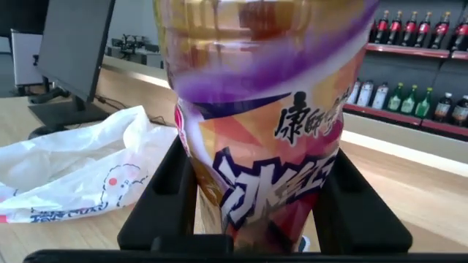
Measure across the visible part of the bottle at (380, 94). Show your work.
True span ≈ 19.1 cm
Opposite edges: (376, 108), (385, 82)
Span in pixels = √((385 − 376)² + (108 − 82)²) = 28 px
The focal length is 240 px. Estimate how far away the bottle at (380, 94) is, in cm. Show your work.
Distance from the camera = focal length × true span / span in pixels = 240 × 19.1 / 28 = 163.7 cm
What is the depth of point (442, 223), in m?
0.43
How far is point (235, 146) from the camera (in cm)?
7.0
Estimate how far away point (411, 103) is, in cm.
158.1
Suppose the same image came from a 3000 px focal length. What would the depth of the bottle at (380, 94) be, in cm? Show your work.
Distance from the camera = focal length × true span / span in pixels = 3000 × 19.1 / 28 = 2046.4 cm
